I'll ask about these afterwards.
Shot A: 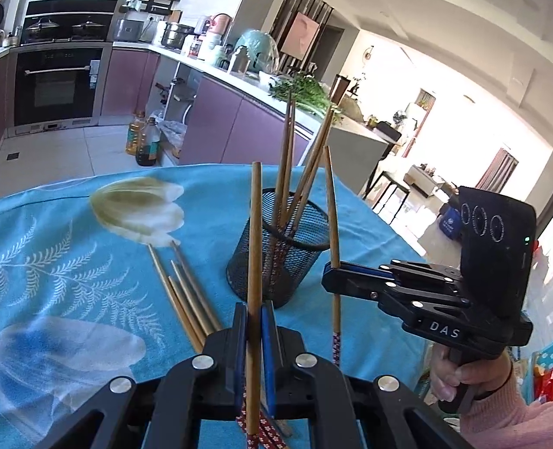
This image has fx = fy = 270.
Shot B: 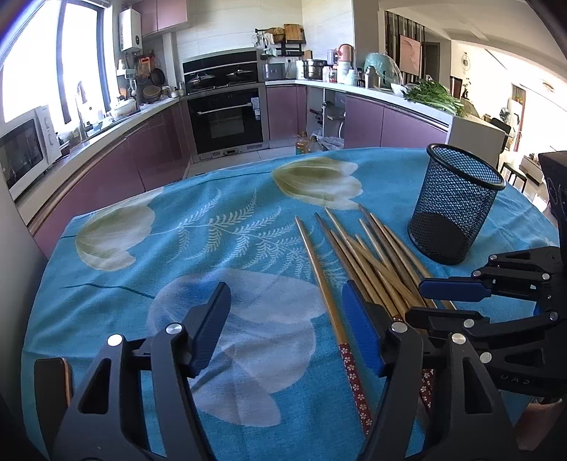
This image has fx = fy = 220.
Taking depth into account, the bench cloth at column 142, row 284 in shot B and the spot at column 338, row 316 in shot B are 0.180 m apart.
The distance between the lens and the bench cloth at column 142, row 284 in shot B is 0.173 m.
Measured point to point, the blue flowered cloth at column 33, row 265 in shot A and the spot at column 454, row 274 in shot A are 0.398 m apart.
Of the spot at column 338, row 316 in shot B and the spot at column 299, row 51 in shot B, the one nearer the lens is the spot at column 338, row 316 in shot B.
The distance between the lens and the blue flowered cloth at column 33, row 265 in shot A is 0.175 m.
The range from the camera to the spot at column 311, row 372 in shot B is 0.120 m.
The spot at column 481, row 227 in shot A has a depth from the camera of 0.161 m.
